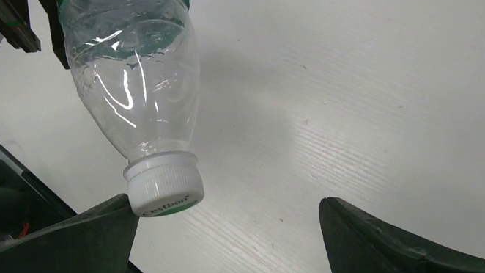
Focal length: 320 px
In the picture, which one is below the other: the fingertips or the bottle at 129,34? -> the fingertips
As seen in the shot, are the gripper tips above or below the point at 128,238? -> above
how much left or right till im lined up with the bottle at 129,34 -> 4.4 cm left
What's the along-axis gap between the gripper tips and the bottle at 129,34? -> 5.2 cm
